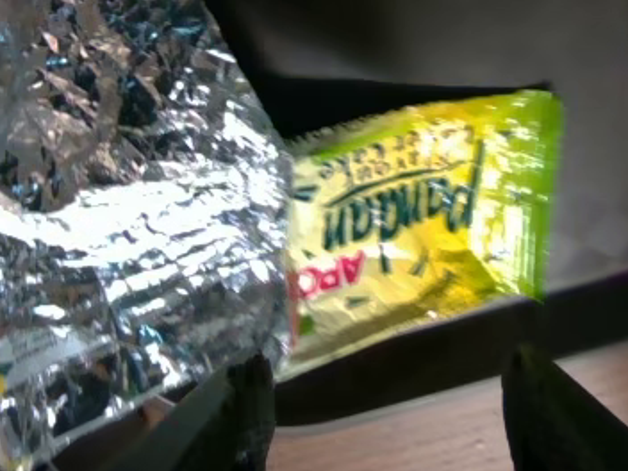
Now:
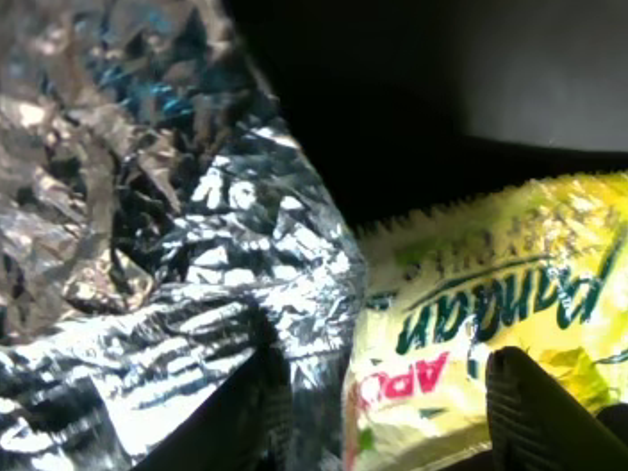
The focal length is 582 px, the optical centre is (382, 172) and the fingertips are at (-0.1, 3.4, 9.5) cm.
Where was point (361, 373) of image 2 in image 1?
[297, 262]
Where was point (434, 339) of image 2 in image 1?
[352, 238]
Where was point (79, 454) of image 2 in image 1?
[85, 327]
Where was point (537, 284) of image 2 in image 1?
[425, 193]
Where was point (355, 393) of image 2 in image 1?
[294, 281]
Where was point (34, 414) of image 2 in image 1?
[52, 289]
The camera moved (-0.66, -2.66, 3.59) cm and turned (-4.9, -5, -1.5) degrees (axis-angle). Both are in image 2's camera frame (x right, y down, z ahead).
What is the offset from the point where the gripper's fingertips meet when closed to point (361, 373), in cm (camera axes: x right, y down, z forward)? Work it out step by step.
Same point in image 1: (297, 262)
Lens distortion: small
With the camera's turn undone = (297, 262) rotated by (4.9, 5, 1.5) degrees = (347, 209)
Shift in y = 209 - 373 = -164 px
Pixels from centre = 209 - 172 = 37 px
Depth = (focal length · move down - pixels from centre · move ahead) / shift = (582 · (-2.66) - 37 · 3.59) / (-164) = (-1548.12 - 132.83) / (-164) = -1680.95 / (-164) = 10.2 cm
Right of the camera = (x - centre x) · depth / focal length = (361 - 382) · 10.2 / 582 = -0.4 cm
Down from the camera = (y - centre y) · depth / focal length = (373 - 172) · 10.2 / 582 = 3.5 cm
From the fingertips = (right, down, depth) - fingertips = (-0.4, 3.5, 10.2) - (-0.1, 3.4, 9.5) = (-0.3, 0.1, 0.7) cm
Is that point where the fingertips would close? maybe
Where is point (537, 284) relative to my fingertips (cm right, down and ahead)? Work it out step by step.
Same point in image 1: (425, 193)
Lens distortion: small
With the camera's turn undone = (425, 193) rotated by (4.9, 5, 1.5) degrees = (477, 145)
Shift in y = 145 - 284 = -139 px
Pixels from centre = 145 - 172 = -27 px
Depth = (focal length · move down - pixels from centre · move ahead) / shift = (582 · (-2.66) - (-27) · 3.59) / (-139) = (-1548.12 - (-96.93)) / (-139) = -1451.19 / (-139) = 10.4 cm
Right of the camera = (x - centre x) · depth / focal length = (537 - 382) · 10.4 / 582 = 2.8 cm
Down from the camera = (y - centre y) · depth / focal length = (284 - 172) · 10.4 / 582 = 2.0 cm
From the fingertips = (right, down, depth) - fingertips = (2.8, 2.0, 10.4) - (-0.1, 3.4, 9.5) = (2.9, -1.4, 0.9) cm
Is that point where the fingertips would close? maybe
